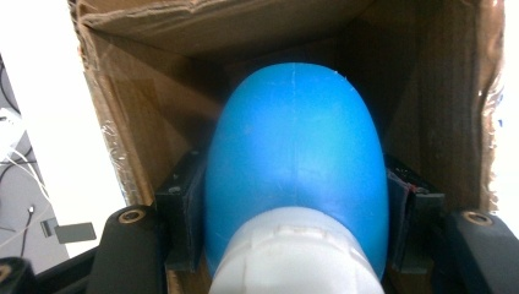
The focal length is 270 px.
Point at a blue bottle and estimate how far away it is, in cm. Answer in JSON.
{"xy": [296, 152], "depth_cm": 7.2}
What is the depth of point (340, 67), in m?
0.20
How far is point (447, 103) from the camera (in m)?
0.08
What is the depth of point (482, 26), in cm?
6.1
